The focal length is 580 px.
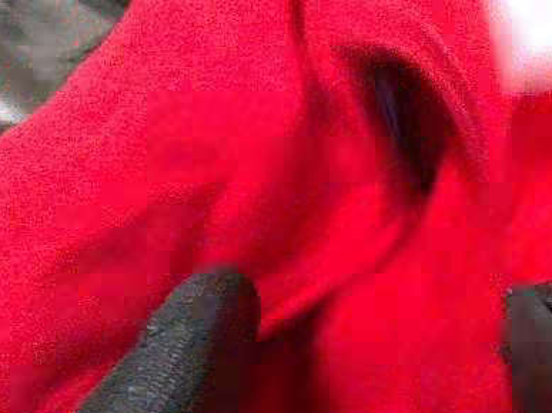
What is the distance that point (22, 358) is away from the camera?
0.096 m

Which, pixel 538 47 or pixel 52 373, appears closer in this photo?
pixel 52 373

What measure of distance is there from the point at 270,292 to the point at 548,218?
0.197 ft

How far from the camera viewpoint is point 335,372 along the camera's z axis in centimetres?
11.3

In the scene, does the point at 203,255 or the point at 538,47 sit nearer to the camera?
the point at 203,255

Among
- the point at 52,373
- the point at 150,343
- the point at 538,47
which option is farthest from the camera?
the point at 538,47

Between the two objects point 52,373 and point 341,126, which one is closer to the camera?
point 52,373

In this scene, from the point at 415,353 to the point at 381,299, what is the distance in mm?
14

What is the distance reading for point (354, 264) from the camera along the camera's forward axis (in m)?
0.122

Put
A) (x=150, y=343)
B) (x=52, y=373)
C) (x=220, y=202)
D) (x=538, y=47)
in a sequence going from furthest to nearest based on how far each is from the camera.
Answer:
(x=538, y=47), (x=220, y=202), (x=52, y=373), (x=150, y=343)

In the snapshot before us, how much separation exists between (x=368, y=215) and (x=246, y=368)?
50 millimetres

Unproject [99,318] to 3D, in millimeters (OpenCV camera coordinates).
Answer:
(-30, 20, 103)

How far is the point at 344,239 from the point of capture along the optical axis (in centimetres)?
12.5

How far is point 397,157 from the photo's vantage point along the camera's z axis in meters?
0.128

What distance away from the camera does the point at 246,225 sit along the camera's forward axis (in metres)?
0.123

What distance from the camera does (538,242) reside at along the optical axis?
0.114 m

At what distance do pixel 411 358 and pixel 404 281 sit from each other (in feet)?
0.055

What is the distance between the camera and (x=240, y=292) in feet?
0.287

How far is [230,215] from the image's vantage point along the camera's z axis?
0.402ft

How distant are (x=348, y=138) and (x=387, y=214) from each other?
1.9 centimetres

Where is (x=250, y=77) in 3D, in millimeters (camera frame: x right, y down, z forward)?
(-6, -30, 140)

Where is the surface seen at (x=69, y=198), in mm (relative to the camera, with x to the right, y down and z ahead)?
(-40, -1, 118)

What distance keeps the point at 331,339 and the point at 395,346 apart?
1.4 cm
